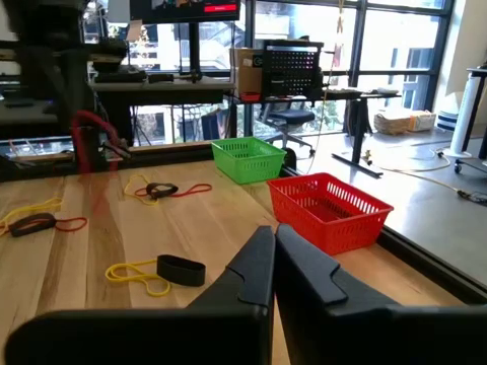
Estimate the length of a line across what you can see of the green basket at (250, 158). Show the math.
Actual size ≈ 15.0 cm
Edge pixels: (215, 163), (284, 157)
Size in the image = sqrt((284 - 215)^2 + (163 - 157)^2) = 69 px
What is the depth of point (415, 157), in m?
3.66
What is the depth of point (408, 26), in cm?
453.6
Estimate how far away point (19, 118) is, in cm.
92.7
